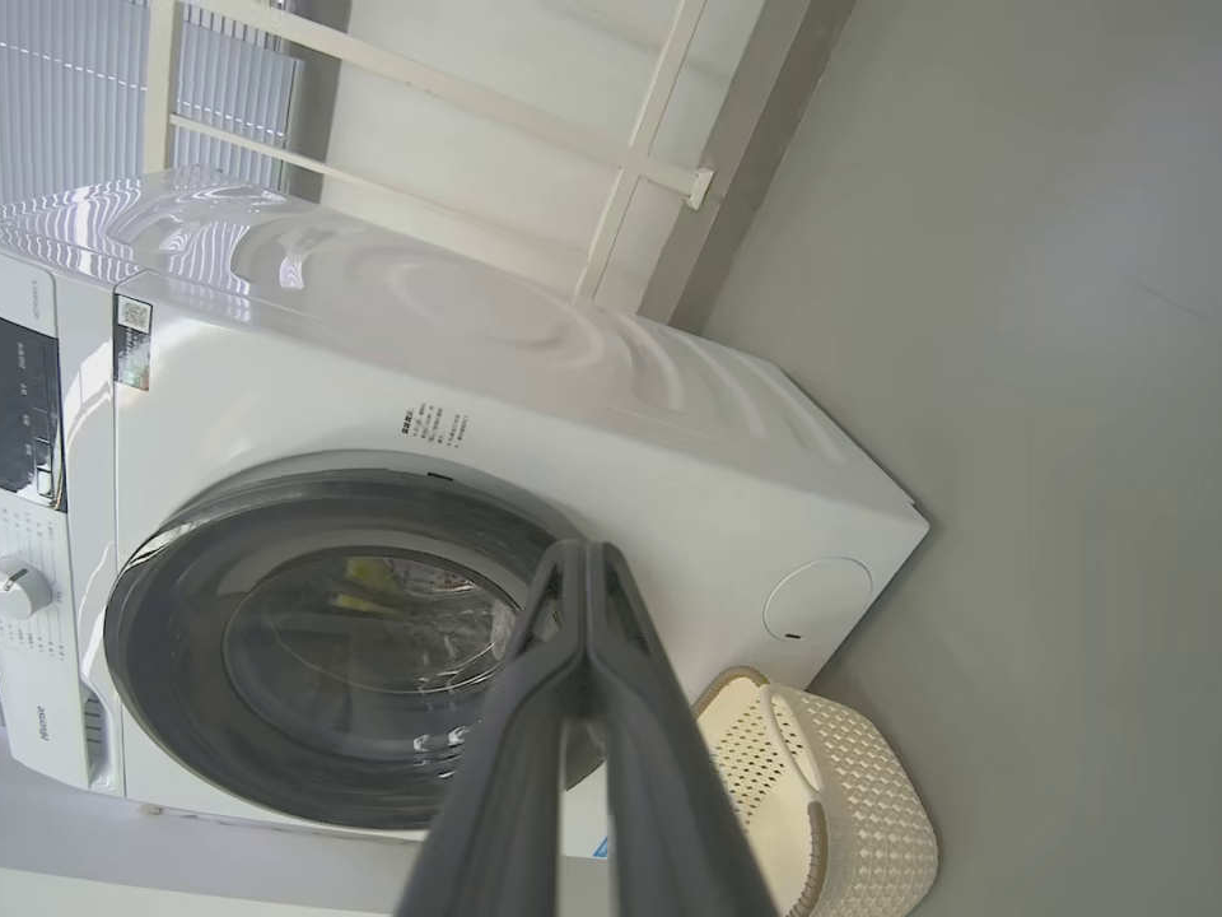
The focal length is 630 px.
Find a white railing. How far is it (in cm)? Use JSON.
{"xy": [421, 74], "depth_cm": 92.1}
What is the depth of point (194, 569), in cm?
46.9
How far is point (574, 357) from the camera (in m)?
0.569
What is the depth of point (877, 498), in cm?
53.0
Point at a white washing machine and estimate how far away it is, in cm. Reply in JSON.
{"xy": [297, 422], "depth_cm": 44.5}
